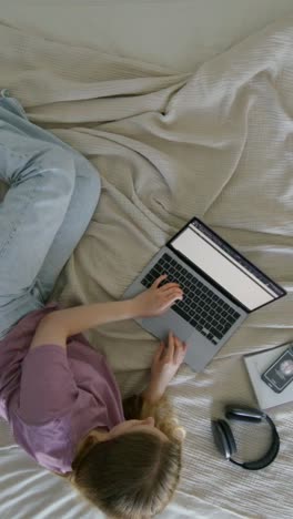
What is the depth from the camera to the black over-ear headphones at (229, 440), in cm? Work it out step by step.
Edge pixels: (212, 436), (279, 436)
Actual span parallel to the image plane ≈ 13.0 cm
Span in pixels = 279 - 212 = 67 px
Focal length ≈ 500 px
Depth = focal length * actual span / span in pixels = 500 * 13.0 / 67 = 97.0 cm
